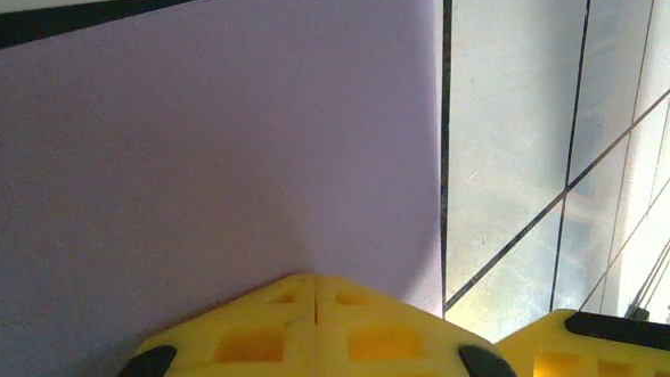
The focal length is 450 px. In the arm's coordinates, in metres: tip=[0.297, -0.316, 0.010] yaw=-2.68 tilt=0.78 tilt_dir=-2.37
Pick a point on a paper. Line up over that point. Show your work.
Paper: pixel (149, 165)
Going straight down, the gripper lands at: (304, 294)
Error right in the picture ≈ -0.031 m
Error up in the picture ≈ 0.036 m
Picture right, in the arm's axes = (cos(yaw), sin(yaw)) = (cos(-2.68), sin(-2.68)) = (-0.895, -0.445)
Picture up, in the arm's axes = (-sin(yaw), cos(yaw)) = (0.445, -0.895)
Move = error right × picture right + error up × picture up = -0.031 × (-0.895, -0.445) + 0.036 × (0.445, -0.895) = (0.044, -0.018) m
Target = tip + move = (0.297, -0.316) + (0.044, -0.018) = (0.341, -0.334) m
Distance to move = √(0.044² + (-0.018)²) = 0.048 m
Already lined up (within 0.02 m)? 0.048 ≥ 0.02, so no
